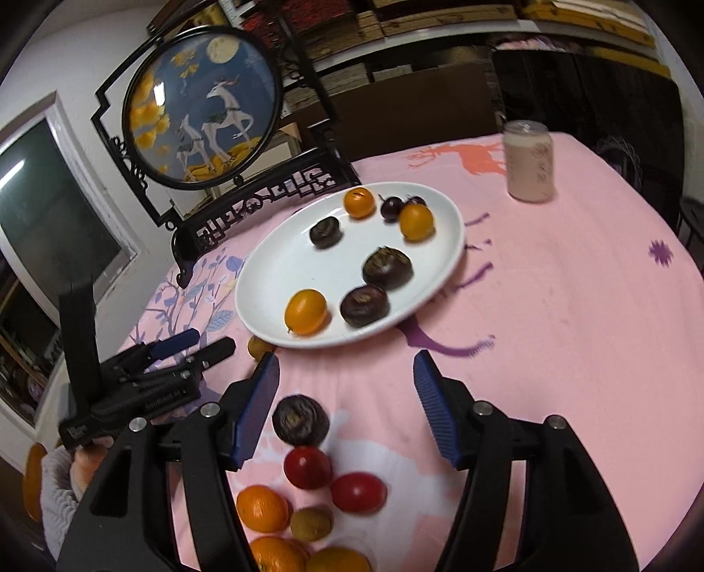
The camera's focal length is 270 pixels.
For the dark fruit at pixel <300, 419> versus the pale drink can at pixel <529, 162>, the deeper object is the pale drink can.
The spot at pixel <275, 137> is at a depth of 42 in.
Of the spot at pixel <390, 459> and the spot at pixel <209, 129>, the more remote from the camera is the spot at pixel <209, 129>.
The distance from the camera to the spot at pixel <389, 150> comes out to 40 in.
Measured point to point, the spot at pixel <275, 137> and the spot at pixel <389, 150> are 20 in apart.
